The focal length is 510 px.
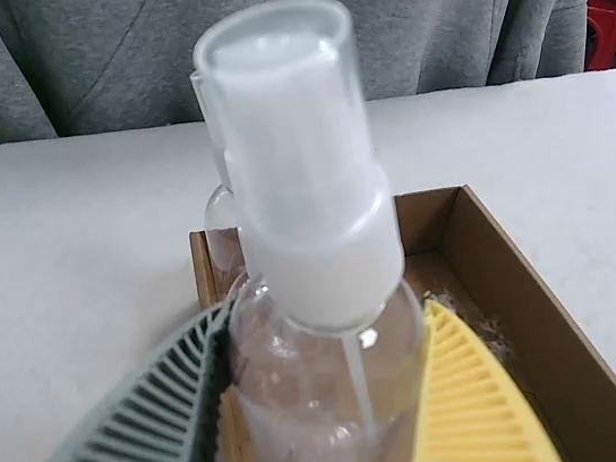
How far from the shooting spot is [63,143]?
44.5 centimetres

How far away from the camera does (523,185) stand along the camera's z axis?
37.5cm

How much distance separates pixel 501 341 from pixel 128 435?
24.2cm

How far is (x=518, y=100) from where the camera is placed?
473 millimetres

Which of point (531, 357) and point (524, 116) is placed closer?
point (531, 357)

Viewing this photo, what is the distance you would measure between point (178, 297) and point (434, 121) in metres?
0.27

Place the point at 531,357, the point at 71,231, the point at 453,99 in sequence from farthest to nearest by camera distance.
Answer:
1. the point at 453,99
2. the point at 71,231
3. the point at 531,357

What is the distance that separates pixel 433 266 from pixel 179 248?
0.17 metres

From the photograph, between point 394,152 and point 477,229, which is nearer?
point 477,229

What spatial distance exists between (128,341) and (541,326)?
218 millimetres

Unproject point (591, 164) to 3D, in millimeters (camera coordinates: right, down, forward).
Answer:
(213, -50, 390)

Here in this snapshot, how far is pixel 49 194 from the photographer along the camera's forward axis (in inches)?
15.36

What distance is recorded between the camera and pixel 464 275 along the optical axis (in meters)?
0.32

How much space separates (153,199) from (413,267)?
19.7 cm

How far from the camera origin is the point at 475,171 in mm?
389

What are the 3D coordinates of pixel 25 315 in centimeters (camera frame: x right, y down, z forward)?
(-16.7, 5.0, 30.0)

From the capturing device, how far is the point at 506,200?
36.1 centimetres

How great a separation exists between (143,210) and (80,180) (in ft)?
0.23

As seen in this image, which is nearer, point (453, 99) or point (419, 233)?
point (419, 233)

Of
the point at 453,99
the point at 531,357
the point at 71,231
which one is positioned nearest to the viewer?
the point at 531,357

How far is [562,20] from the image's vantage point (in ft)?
1.66

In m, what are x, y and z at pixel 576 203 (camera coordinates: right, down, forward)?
(0.185, -0.019, 0.358)

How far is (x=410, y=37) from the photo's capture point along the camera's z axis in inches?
17.83
